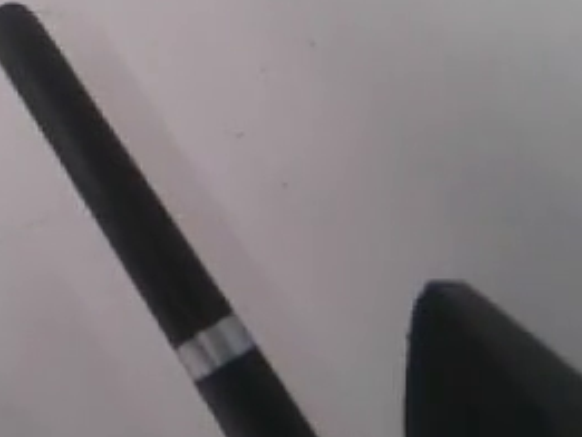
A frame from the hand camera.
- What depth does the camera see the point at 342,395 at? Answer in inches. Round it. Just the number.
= 7
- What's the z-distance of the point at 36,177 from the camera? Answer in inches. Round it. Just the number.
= 8
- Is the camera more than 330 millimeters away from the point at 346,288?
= no
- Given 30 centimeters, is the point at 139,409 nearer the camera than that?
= yes
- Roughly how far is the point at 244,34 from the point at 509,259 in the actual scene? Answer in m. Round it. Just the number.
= 0.06
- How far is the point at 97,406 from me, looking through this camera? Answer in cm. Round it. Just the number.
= 18
